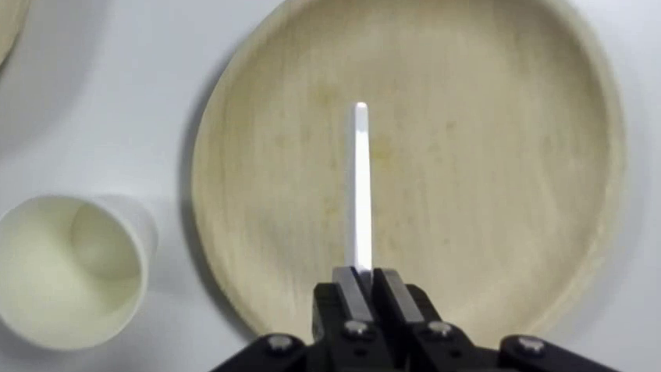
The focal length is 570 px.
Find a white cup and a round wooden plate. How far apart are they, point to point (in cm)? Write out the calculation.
White cup: at (62, 271), depth ≈ 34.7 cm
Round wooden plate: at (442, 116), depth ≈ 33.4 cm
Difference in the image plane ≈ 24.4 cm
Depth difference = 34.7 - 33.4 = 1.3 cm
Straight-line distance = sqrt(difference in the image plane^2 + depth difference^2) = sqrt(24.4^2 + 1.3^2) = 24.4 cm
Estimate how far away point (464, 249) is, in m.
0.351
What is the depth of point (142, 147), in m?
0.346
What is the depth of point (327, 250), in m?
0.351
